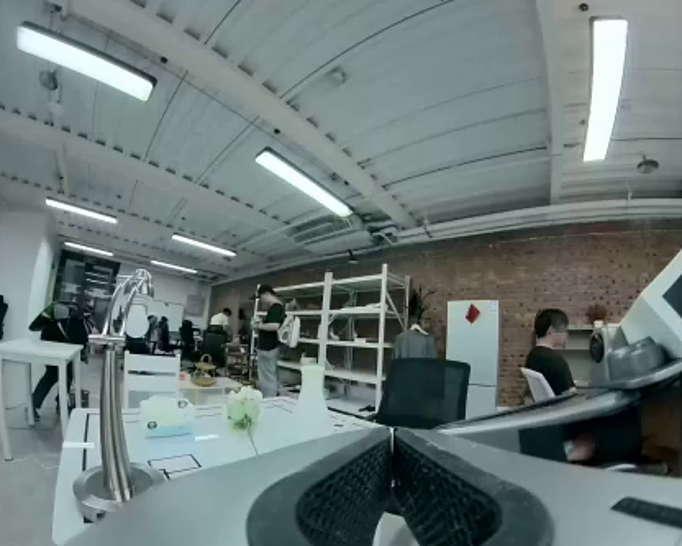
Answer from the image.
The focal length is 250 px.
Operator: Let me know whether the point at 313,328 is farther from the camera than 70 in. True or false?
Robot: True.
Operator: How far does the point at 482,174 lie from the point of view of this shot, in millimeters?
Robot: 2331
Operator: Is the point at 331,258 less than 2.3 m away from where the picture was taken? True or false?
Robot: False.
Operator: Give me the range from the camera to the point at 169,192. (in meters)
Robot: 3.433
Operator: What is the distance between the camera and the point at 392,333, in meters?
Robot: 3.238
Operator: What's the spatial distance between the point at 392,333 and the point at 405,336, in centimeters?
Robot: 61.0
